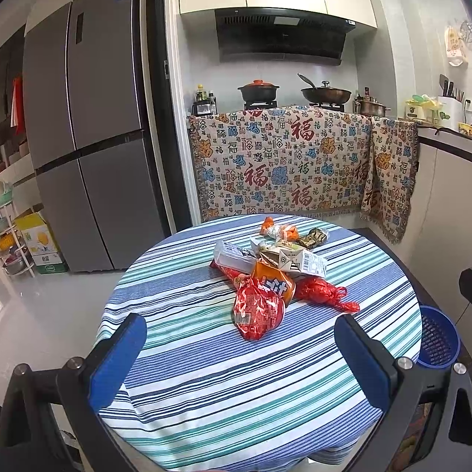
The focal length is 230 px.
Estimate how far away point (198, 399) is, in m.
0.248
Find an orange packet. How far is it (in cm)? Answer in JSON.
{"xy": [273, 280], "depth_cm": 36.6}
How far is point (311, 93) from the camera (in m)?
1.091
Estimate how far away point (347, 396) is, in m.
0.227
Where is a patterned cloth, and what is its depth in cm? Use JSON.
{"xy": [281, 165], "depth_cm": 107.0}
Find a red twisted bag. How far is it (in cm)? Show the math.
Position in the image: (325, 293)
Edge pixels: (325, 305), (331, 283)
Size in pixels = √((331 - 325)² + (305 - 283)²) = 23 px
Physical size ≈ 4.0 cm
Distance = focal length × physical size / size in pixels = 230 × 4.0 / 23 = 40.0 cm
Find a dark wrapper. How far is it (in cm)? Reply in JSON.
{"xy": [314, 237], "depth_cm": 55.2}
